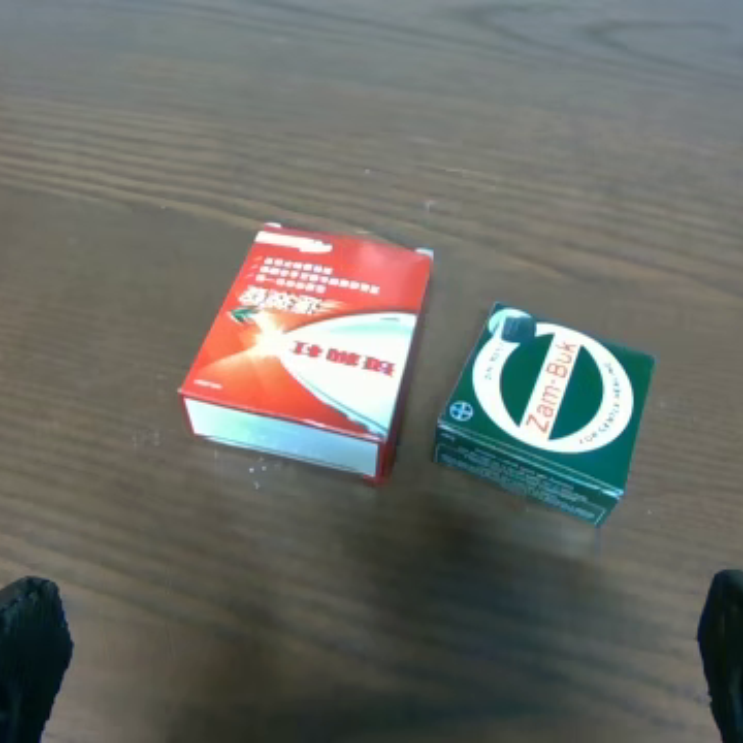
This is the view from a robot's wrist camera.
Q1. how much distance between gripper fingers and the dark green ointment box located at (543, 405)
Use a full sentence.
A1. The dark green ointment box located at (543, 405) is located 5.8 in from the end effector's fingertips.

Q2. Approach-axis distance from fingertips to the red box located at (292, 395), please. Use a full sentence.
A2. Depth-wise, along the approach, the red box located at (292, 395) lies in front of the fingers by 4.9 in.

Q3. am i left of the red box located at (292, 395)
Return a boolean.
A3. false

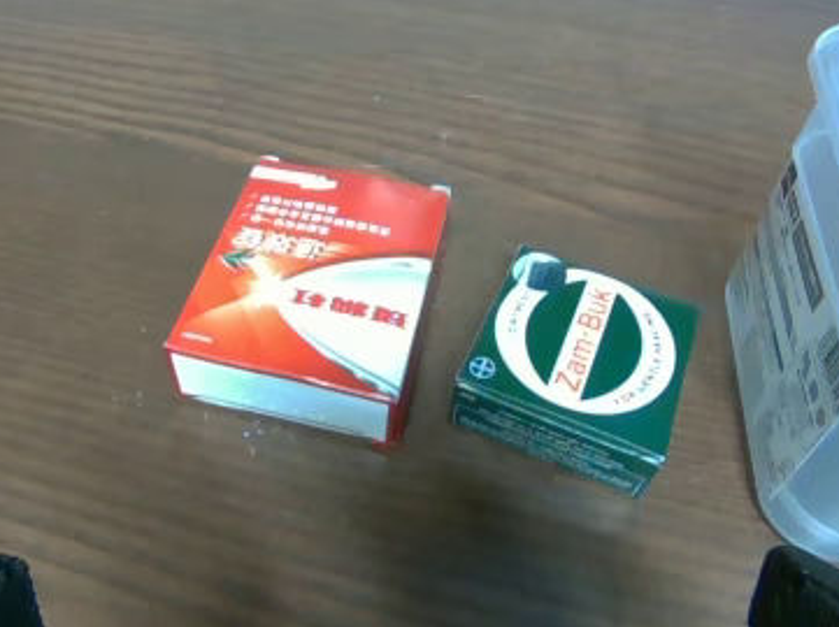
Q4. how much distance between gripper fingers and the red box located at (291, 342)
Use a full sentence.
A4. The red box located at (291, 342) is located 5.2 in from the end effector's fingertips.

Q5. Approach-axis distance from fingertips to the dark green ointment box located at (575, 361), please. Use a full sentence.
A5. Depth-wise, along the approach, the dark green ointment box located at (575, 361) lies in front of the fingers by 5.1 in.

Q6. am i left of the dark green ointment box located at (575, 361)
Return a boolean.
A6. true

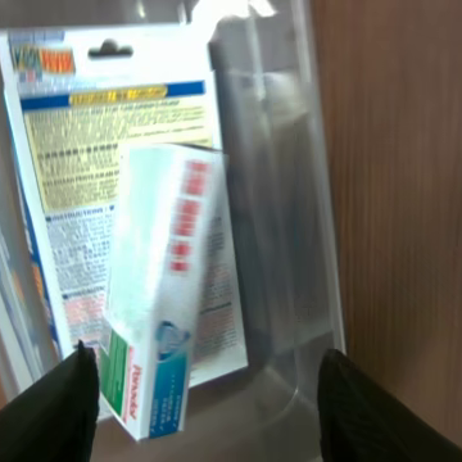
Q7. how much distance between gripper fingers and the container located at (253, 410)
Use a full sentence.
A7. The container is located 8.8 in from the end effector's fingertips.

